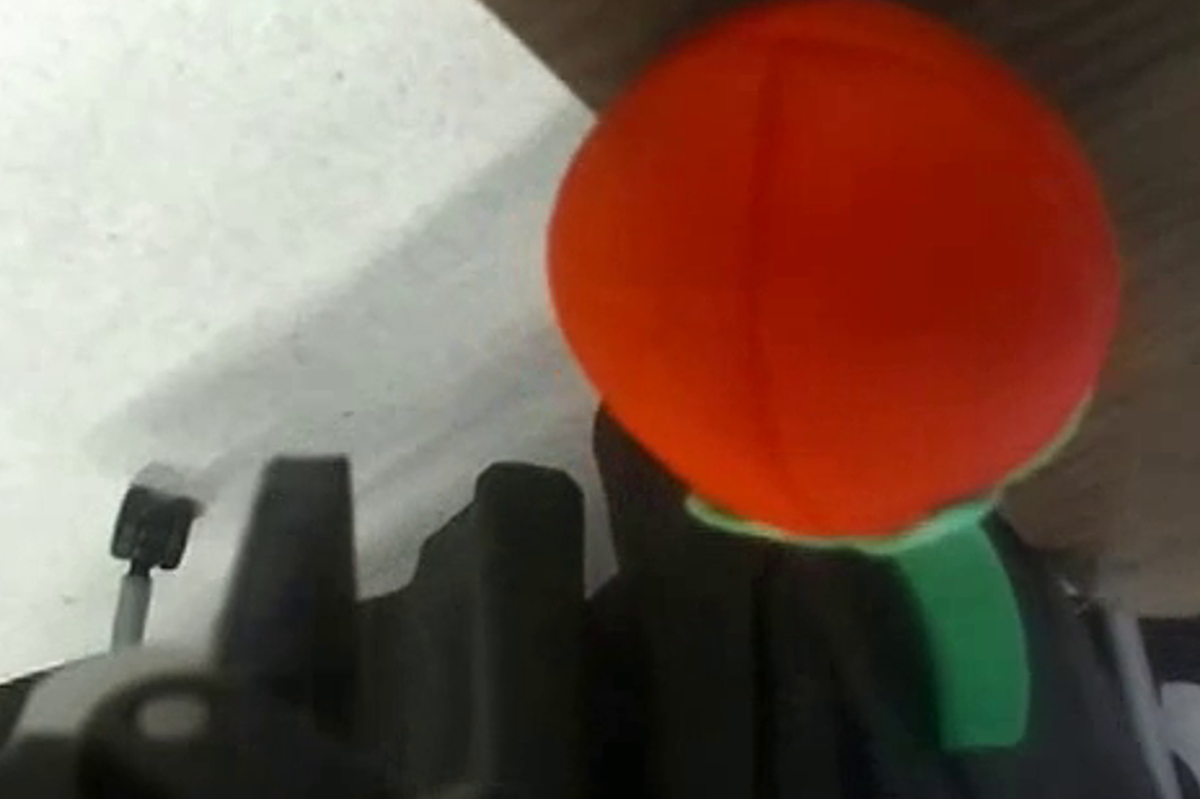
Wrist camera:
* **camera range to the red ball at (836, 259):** 17.0 cm.
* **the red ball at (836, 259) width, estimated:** 5.2 cm.
